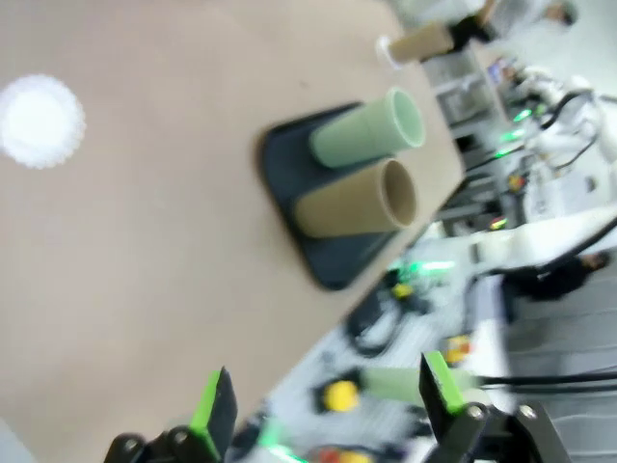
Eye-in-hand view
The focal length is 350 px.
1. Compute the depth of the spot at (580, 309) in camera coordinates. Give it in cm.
314.2
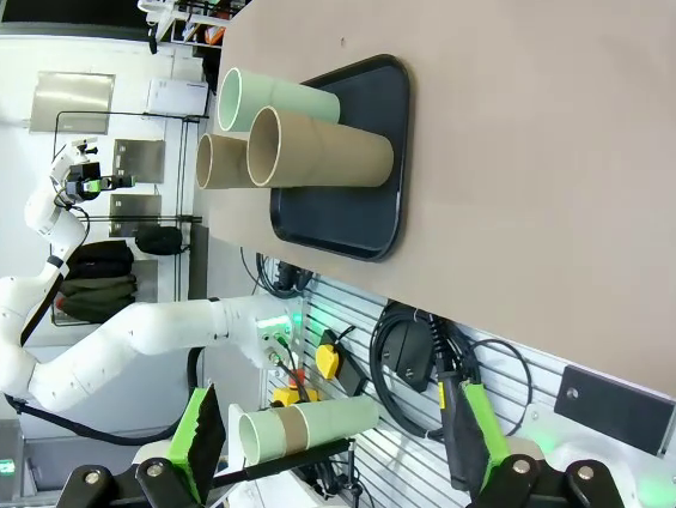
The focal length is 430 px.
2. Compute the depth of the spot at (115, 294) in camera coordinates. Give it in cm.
366.5
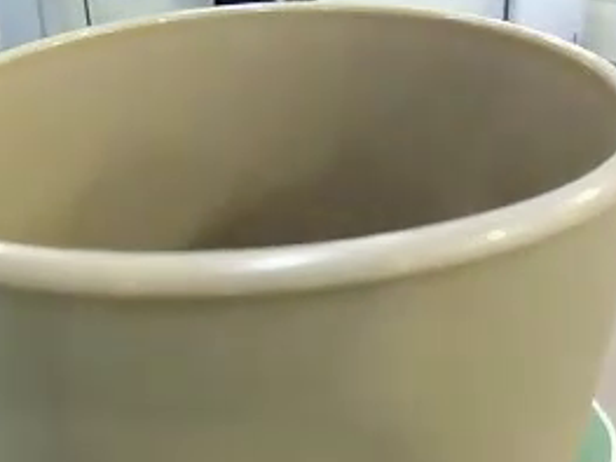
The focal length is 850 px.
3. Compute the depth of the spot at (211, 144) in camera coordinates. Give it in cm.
12.3
